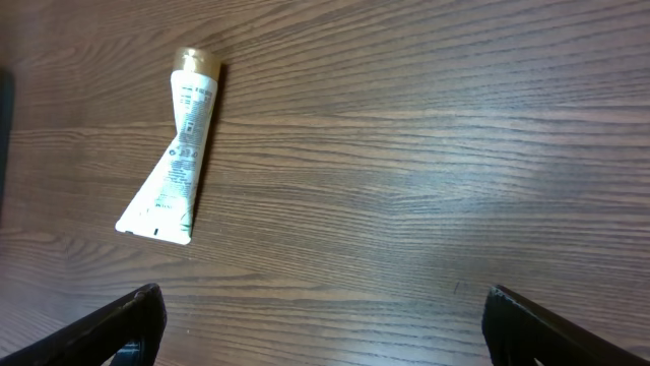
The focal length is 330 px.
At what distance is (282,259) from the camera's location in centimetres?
33.2

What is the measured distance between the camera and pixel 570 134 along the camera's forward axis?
9.47 inches

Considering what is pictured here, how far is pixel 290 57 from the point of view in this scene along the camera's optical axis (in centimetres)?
34.0

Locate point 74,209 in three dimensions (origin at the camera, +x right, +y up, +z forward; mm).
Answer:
(-359, -42, 474)

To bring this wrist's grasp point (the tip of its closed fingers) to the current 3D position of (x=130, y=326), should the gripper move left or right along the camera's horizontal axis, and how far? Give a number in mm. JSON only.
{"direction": "left", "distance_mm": 46}

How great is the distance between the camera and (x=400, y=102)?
0.958ft

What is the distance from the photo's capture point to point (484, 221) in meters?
0.261

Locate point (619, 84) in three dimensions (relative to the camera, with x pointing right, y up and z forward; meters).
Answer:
(0.210, 0.068, 0.231)

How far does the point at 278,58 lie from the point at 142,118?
0.209m

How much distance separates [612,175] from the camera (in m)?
0.230

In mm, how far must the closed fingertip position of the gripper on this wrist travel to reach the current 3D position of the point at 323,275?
226

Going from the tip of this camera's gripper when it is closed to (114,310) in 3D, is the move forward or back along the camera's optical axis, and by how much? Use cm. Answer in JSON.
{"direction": "back", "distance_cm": 2.0}

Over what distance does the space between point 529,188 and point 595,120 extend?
0.065m

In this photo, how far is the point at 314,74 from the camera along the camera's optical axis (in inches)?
12.90

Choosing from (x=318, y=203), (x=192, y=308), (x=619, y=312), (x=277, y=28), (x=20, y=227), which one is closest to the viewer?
(x=619, y=312)

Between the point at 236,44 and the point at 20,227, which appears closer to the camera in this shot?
the point at 236,44

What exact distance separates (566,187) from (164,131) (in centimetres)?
41.7

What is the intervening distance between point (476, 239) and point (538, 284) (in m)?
0.052

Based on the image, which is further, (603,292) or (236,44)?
(236,44)

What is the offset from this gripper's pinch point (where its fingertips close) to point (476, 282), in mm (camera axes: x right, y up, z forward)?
(124, -45, 166)

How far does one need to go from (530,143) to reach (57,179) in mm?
613

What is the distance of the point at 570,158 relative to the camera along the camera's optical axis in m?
0.240

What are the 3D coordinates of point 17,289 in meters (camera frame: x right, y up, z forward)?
(-0.489, -0.173, 0.525)

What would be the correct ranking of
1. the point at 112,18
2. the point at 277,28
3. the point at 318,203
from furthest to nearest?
1. the point at 112,18
2. the point at 277,28
3. the point at 318,203

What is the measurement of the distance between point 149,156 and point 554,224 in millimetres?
432

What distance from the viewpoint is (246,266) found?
13.77 inches

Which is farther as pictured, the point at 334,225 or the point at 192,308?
the point at 192,308
